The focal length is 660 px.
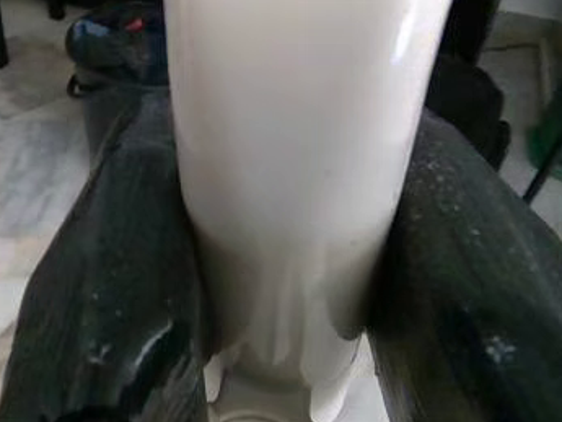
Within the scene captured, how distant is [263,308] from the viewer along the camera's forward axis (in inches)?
2.74

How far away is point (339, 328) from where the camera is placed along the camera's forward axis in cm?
7.5

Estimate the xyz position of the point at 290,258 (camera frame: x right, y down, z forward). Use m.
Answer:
(0.001, 0.004, 0.064)

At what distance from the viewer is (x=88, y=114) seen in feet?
3.434

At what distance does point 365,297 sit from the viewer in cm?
7.4

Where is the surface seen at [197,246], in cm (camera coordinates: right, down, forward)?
(-0.9, 0.4, 6.8)

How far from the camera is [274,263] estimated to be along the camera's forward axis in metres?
0.065

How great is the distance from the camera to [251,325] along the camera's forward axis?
2.82 inches

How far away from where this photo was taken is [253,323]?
0.071m

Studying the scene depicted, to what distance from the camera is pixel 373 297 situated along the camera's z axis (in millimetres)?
76

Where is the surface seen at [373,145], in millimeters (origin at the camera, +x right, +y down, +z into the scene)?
(8, -6, 59)

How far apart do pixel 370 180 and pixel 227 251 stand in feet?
0.052

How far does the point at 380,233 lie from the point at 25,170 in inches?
46.96

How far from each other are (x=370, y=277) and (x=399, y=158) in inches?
0.61

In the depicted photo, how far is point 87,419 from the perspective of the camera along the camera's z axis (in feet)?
0.291
